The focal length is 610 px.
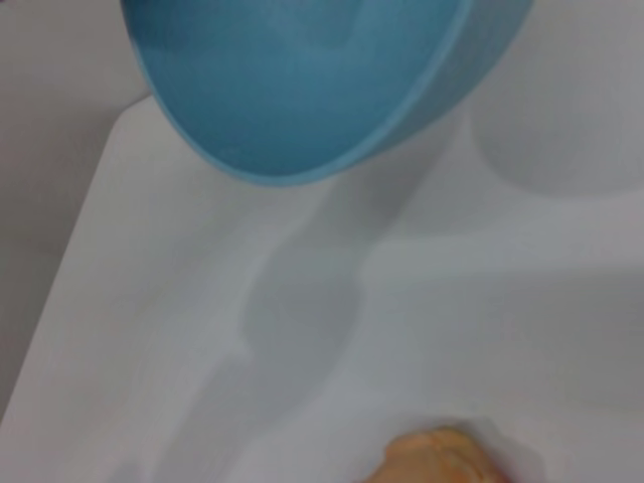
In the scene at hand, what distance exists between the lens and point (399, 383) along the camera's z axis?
287 mm

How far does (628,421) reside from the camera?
0.685 ft

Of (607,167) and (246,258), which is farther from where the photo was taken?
(246,258)

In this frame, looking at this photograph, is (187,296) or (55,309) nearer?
(187,296)

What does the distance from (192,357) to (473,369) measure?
230mm

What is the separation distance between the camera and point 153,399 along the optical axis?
0.443m

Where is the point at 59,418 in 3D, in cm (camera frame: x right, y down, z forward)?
(-23.5, 15.3, 53.8)

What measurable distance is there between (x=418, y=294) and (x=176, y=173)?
1.071ft

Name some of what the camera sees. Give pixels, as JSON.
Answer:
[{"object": "bowl", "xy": [322, 81]}]

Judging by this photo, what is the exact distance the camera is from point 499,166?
0.293m

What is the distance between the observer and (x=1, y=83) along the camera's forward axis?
0.630m

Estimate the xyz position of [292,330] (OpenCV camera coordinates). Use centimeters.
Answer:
(-2.2, 5.2, 36.1)

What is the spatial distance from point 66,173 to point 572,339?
75.3cm

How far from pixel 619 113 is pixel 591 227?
0.169ft

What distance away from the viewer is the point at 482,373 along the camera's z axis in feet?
0.844

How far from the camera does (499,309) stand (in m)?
0.263

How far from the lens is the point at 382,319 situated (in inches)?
12.24

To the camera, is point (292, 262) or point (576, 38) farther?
point (292, 262)
